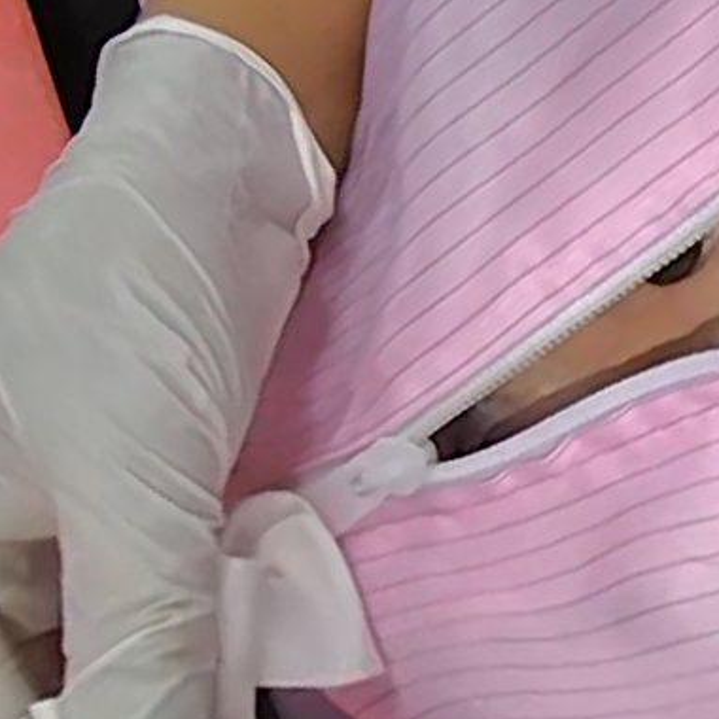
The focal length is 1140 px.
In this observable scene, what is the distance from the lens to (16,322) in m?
0.168

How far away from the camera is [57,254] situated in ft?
0.572

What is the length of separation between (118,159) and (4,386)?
47mm

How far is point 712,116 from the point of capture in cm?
18.1

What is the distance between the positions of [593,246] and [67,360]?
0.278 ft

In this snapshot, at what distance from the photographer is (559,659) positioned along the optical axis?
0.592 ft

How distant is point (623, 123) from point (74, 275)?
90 millimetres

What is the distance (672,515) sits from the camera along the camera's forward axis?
0.180m

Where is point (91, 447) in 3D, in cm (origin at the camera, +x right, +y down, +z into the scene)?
(-3.8, 1.2, 16.1)

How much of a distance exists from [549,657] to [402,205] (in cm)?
7.8

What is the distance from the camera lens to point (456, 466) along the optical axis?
0.638 feet

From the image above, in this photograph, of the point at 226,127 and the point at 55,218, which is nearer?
the point at 55,218

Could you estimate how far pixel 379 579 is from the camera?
0.201 m

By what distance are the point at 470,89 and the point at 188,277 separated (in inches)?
2.45

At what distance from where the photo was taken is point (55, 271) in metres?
0.172

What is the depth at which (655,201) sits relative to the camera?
0.184m

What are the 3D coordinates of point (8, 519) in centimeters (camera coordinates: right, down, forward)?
(-5.2, 2.4, 16.8)

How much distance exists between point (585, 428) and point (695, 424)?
0.016 metres

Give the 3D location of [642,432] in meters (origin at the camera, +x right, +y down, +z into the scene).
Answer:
(0.043, 0.011, 0.185)

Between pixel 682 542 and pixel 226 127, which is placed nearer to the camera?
pixel 682 542
